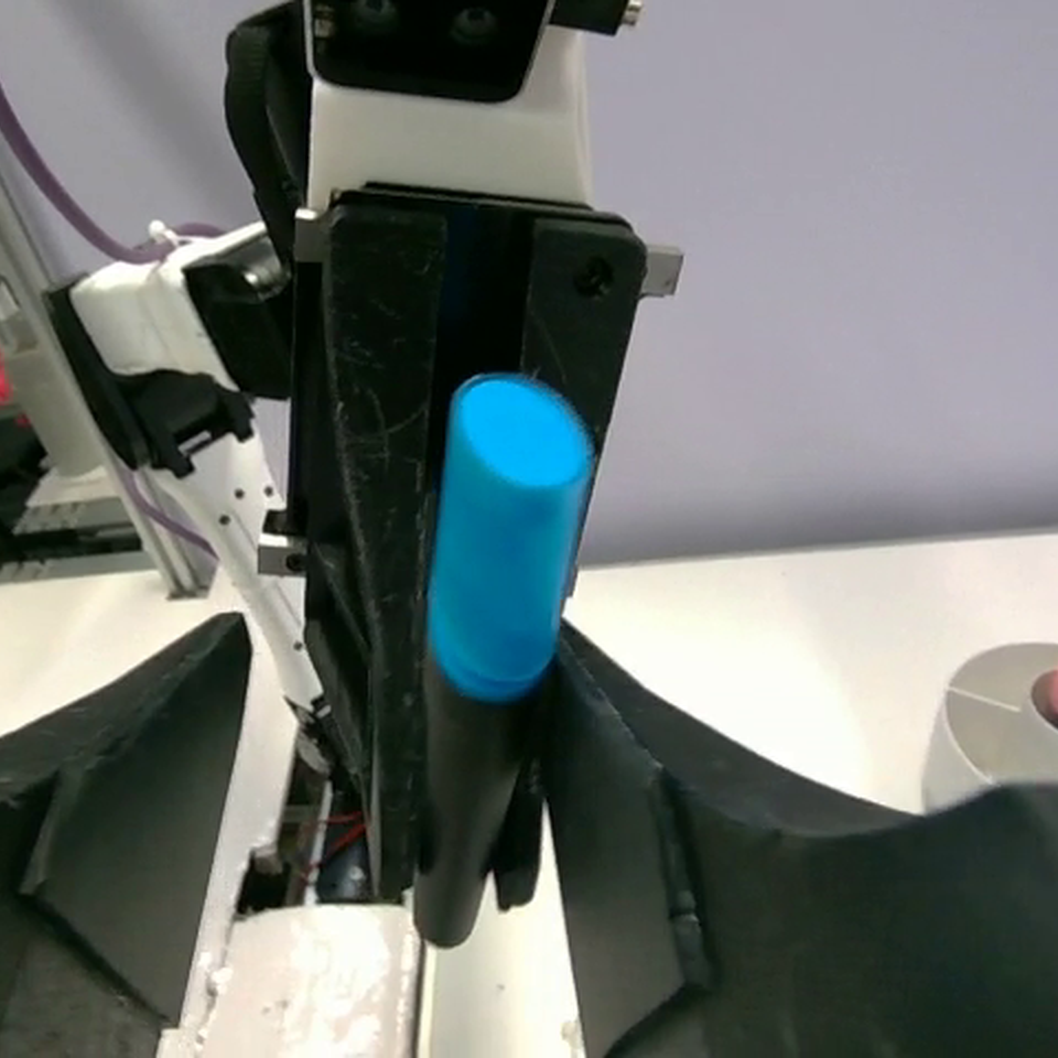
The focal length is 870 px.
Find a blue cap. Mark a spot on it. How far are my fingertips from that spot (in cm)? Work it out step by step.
Where the fingertips would meet: at (386, 634), depth ~ 14.9 cm
Blue cap: at (521, 457), depth ~ 9.8 cm
Ahead = object depth - fingertip depth = 9.8 - 14.9 = -5.1 cm
Right of the fingertips ~ 1.7 cm
Down from the fingertips ~ -2.6 cm
Total distance = sqrt(ahead**2 + right**2 + down**2) = sqrt((-5.1)**2 + 1.7**2 + (-2.6)**2) = 6.0 cm
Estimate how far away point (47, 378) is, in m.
1.102
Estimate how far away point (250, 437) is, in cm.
55.7
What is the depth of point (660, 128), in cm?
64.7
